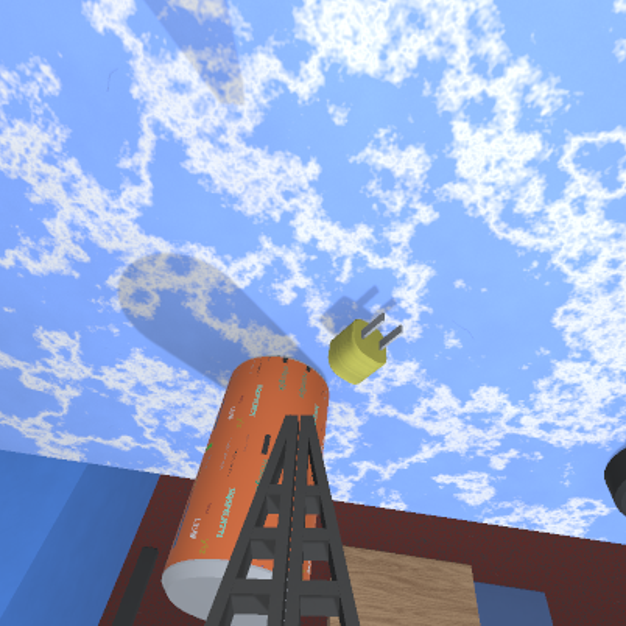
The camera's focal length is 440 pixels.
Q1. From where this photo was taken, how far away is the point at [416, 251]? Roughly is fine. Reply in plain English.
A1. It's about 0.22 meters away.

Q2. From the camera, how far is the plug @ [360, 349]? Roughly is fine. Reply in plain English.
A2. It's roughly 0.23 meters from the lens.

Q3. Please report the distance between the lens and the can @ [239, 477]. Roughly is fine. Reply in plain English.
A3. 0.22 meters.

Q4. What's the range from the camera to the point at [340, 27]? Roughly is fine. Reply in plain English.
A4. Around 0.16 meters.

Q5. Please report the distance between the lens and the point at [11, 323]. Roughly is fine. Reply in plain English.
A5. About 0.29 meters from the camera.

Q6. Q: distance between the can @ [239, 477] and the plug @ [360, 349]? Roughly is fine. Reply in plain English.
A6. Looks like 0.08 meters.

